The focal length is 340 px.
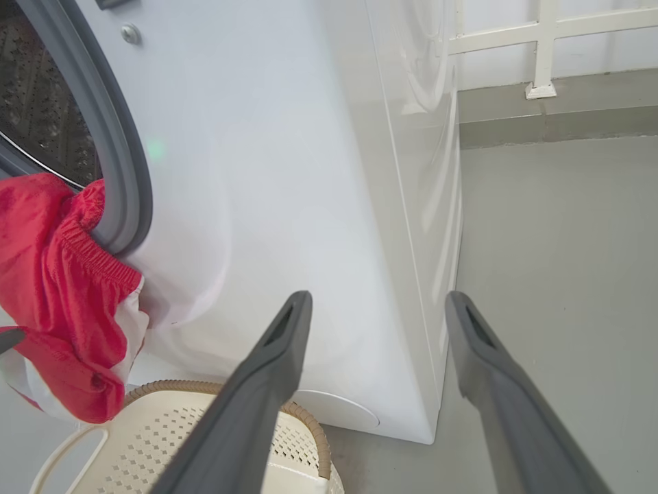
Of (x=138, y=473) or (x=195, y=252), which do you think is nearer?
(x=195, y=252)

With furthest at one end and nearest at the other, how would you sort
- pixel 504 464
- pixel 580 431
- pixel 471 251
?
pixel 471 251, pixel 580 431, pixel 504 464

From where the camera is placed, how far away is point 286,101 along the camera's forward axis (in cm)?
13.7

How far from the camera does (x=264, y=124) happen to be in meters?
0.149

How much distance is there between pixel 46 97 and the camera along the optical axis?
0.469m

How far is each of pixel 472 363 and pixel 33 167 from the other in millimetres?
495

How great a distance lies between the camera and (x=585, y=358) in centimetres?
40.4

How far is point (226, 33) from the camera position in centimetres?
12.7

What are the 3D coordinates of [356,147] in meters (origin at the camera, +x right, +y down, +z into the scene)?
(0.012, -0.042, 0.144)

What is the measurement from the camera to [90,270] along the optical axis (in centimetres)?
29.4

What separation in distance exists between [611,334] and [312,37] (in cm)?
52.9

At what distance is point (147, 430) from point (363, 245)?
0.414 meters

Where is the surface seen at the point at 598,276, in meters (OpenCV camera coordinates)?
(0.428, 0.047, 0.485)

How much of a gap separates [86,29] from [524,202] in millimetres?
720

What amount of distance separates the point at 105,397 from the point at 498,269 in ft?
1.834

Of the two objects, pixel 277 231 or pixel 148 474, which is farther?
pixel 148 474

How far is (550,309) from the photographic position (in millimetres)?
471

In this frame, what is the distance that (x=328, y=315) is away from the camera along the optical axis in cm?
23.9

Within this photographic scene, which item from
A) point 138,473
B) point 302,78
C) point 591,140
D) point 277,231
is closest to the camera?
point 302,78

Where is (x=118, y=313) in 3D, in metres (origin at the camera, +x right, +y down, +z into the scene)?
(-0.183, 0.059, 0.313)

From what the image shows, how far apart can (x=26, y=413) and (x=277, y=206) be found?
76.4cm

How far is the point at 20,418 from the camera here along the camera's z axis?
64.1 centimetres

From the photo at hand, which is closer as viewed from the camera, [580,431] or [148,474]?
[580,431]
